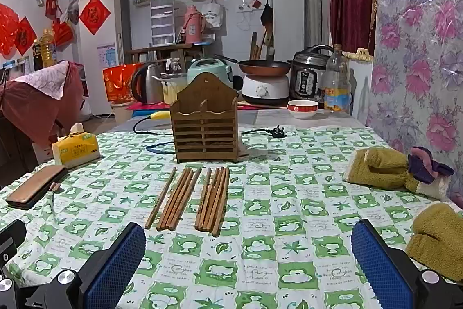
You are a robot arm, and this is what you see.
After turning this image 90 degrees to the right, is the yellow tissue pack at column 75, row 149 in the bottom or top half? Top.
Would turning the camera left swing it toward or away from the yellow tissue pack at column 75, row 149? Toward.
